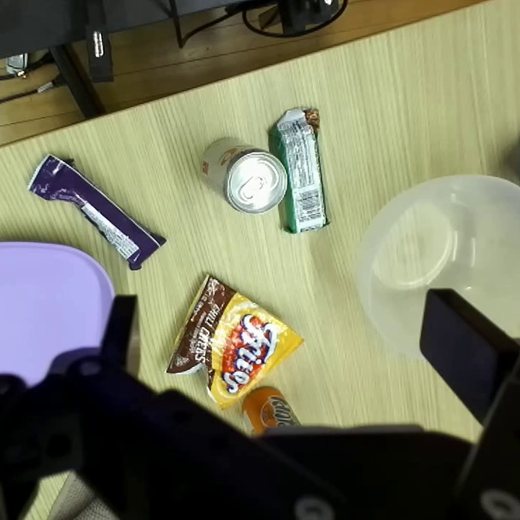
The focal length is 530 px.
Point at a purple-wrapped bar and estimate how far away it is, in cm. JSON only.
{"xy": [57, 183], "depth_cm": 50.4}
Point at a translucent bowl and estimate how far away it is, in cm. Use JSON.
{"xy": [455, 237], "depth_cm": 61.9}
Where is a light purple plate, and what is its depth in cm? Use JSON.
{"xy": [19, 293], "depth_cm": 55.1}
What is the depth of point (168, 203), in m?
0.551
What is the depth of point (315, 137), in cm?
53.2
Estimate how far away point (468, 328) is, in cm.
13.2
